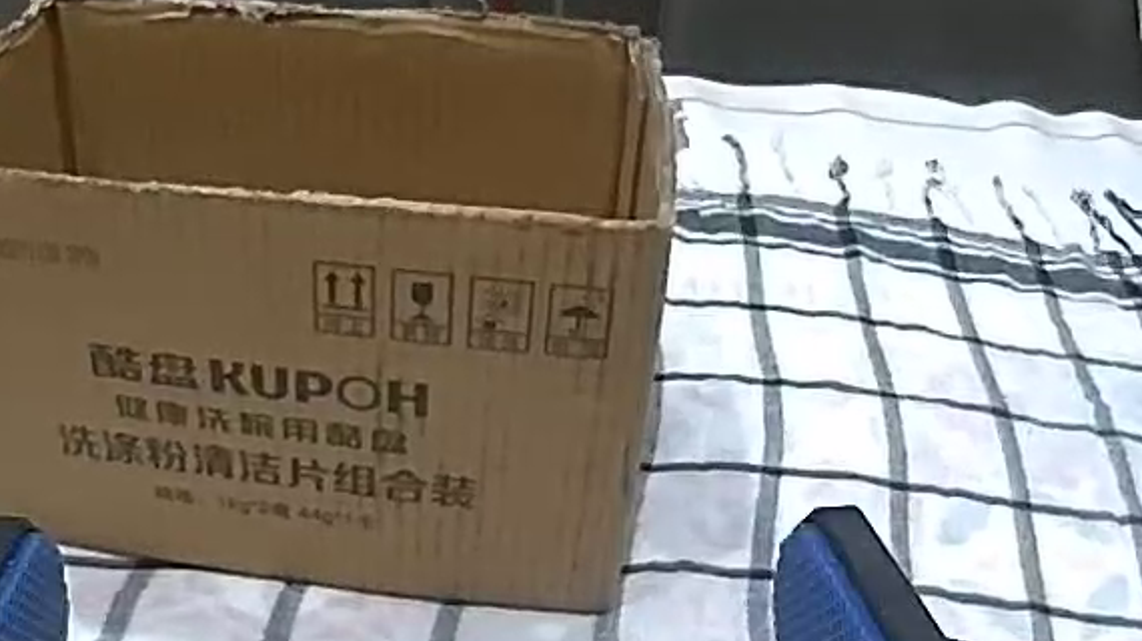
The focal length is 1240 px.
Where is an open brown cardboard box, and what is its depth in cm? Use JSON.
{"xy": [287, 289], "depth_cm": 33.4}
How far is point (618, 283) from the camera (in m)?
0.319
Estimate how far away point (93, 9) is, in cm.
45.8
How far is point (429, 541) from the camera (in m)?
0.374
